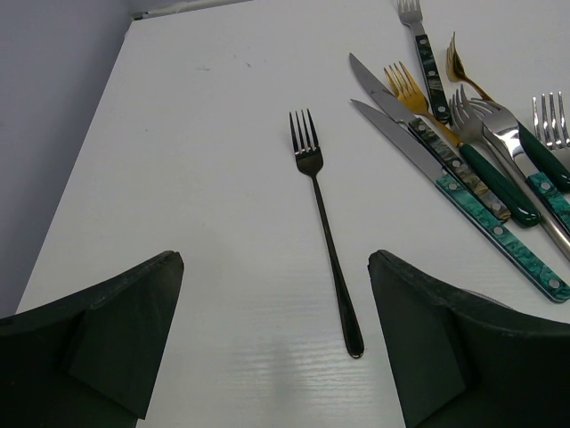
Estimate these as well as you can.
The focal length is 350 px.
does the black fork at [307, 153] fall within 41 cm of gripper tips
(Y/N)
Y.
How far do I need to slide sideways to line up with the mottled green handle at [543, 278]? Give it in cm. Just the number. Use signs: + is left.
-17.1
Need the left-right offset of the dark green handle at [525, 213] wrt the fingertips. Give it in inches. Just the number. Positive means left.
-6.8
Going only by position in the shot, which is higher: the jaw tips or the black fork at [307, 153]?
The black fork at [307, 153].
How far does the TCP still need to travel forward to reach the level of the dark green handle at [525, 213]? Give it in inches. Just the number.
2.9
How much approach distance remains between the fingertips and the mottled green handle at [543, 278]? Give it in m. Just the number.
0.028
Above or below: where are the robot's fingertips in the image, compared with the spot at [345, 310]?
Above.
